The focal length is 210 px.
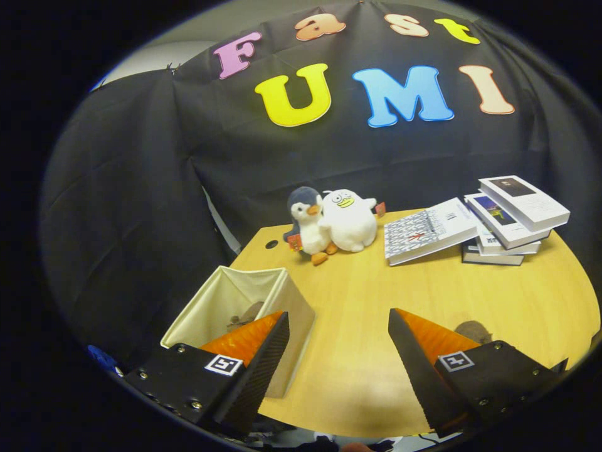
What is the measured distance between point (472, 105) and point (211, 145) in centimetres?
116.9

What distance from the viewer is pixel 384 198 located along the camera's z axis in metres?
0.806

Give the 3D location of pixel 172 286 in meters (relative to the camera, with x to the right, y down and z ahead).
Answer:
(-0.655, 0.323, 0.832)

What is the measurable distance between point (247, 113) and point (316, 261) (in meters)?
0.764

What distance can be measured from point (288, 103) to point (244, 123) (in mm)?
224

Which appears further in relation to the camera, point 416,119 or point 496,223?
point 416,119

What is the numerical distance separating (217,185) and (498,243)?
116.5cm

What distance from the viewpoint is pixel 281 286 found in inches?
12.94

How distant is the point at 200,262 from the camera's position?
100.1cm

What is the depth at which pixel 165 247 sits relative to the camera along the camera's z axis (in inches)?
33.04

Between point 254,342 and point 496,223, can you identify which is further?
point 496,223

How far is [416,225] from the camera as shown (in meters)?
0.487

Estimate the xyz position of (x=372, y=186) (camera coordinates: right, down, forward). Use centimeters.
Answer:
(29.0, -19.1, 79.5)

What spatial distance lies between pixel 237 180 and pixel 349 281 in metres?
0.777

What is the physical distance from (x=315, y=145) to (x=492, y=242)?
722 millimetres

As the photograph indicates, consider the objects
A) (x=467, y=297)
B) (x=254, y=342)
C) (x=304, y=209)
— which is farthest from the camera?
(x=304, y=209)

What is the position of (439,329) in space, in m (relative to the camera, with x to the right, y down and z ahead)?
(0.079, 0.072, 0.087)

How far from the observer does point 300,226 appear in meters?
0.586

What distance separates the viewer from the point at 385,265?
47.4 cm

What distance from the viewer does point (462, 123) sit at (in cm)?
50.5

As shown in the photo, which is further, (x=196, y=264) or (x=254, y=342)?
(x=196, y=264)

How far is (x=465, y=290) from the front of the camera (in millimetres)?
303

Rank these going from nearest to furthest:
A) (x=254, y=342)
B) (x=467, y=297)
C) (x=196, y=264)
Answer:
(x=254, y=342), (x=467, y=297), (x=196, y=264)
